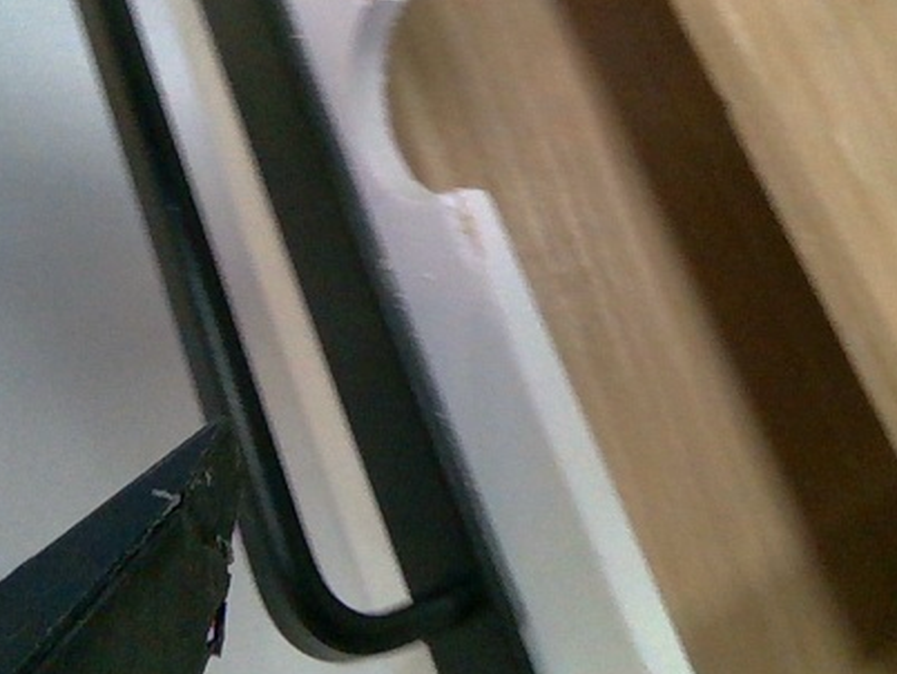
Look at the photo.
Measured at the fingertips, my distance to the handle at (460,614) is 68 mm.
